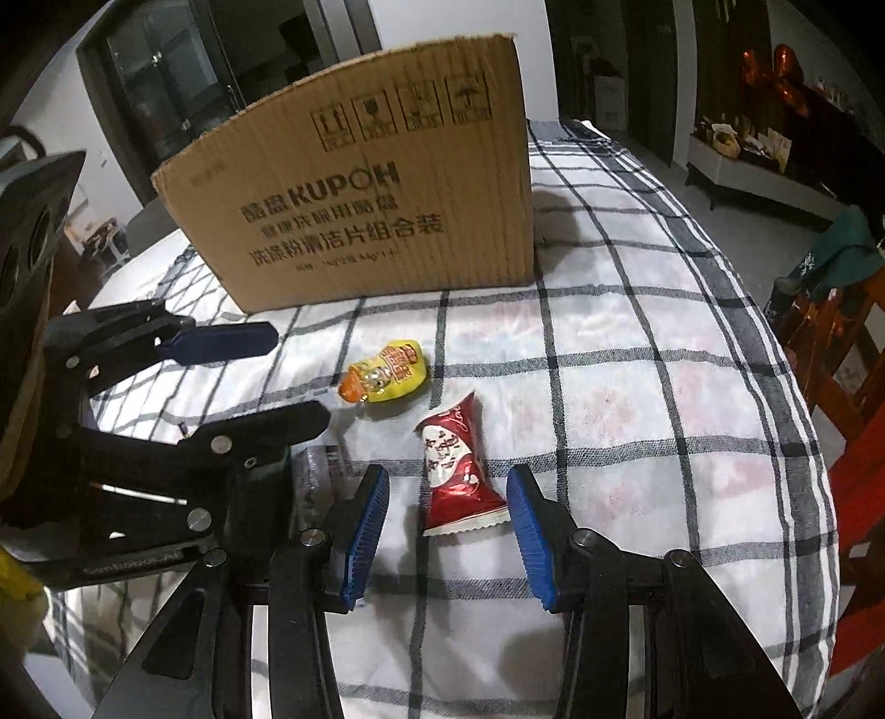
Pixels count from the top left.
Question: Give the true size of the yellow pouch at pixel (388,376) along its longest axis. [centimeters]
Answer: About 4.7 centimeters, I think.

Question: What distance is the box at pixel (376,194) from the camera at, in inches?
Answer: 6.1 inches, roughly.

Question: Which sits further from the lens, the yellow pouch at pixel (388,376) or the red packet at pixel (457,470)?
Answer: The yellow pouch is the farther one.

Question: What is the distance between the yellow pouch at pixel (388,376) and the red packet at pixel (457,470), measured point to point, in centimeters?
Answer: Roughly 6.2 centimeters.

